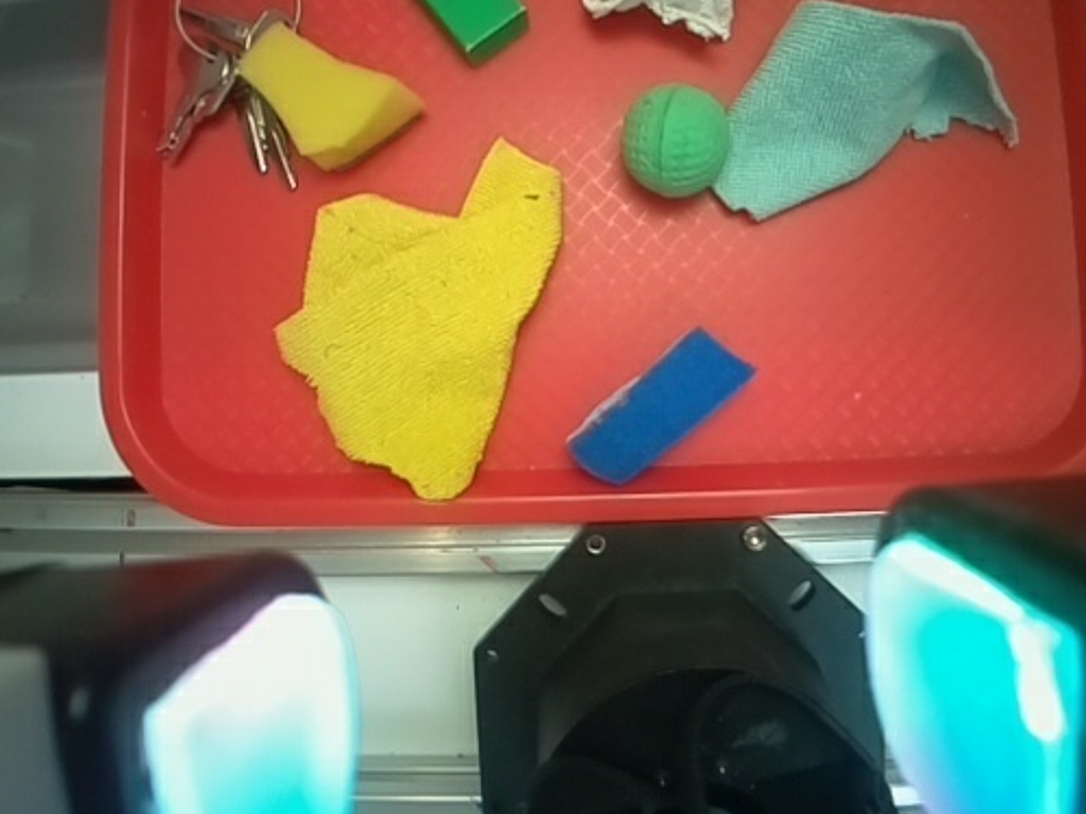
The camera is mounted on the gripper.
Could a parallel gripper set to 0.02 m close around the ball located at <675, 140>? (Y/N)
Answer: N
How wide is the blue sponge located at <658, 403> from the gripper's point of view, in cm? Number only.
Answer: 2.8
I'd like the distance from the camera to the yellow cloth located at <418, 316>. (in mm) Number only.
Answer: 271
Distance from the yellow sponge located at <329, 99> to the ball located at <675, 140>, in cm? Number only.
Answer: 12.9
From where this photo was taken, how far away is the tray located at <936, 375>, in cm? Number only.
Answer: 28.9
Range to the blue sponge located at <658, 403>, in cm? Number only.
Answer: 27.0
